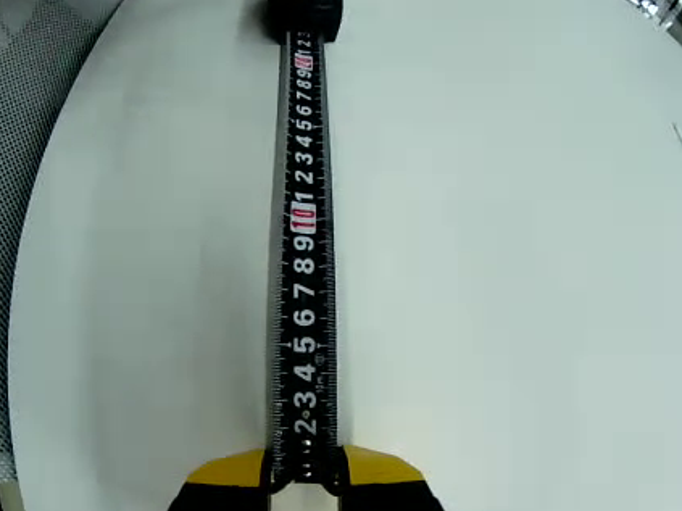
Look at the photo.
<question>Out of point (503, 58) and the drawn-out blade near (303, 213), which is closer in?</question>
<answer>The drawn-out blade near (303, 213).</answer>
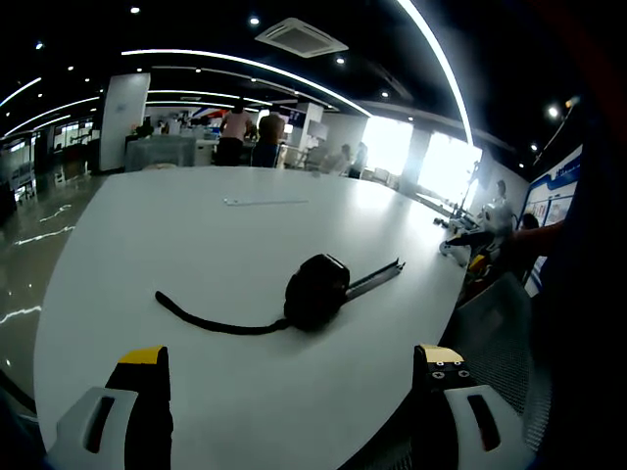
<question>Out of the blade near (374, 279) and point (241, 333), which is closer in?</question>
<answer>Point (241, 333).</answer>
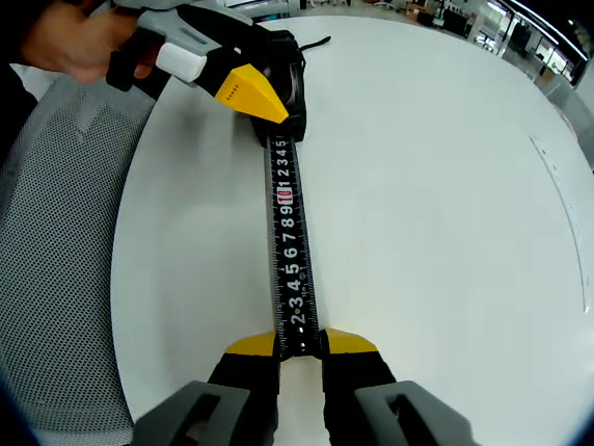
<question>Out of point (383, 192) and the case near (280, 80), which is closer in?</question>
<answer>The case near (280, 80).</answer>
